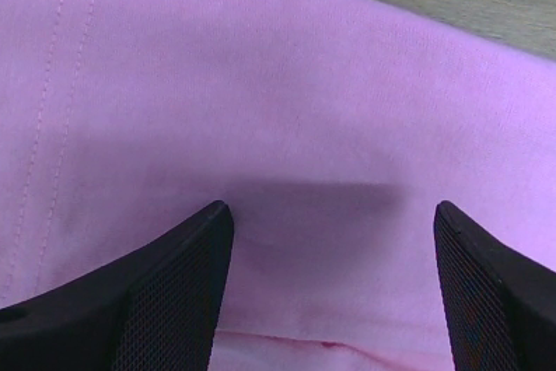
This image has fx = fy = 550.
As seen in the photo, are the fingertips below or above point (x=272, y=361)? above
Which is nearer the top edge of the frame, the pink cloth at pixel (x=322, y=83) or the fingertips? the pink cloth at pixel (x=322, y=83)
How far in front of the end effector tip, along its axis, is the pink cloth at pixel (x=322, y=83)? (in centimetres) 3.1
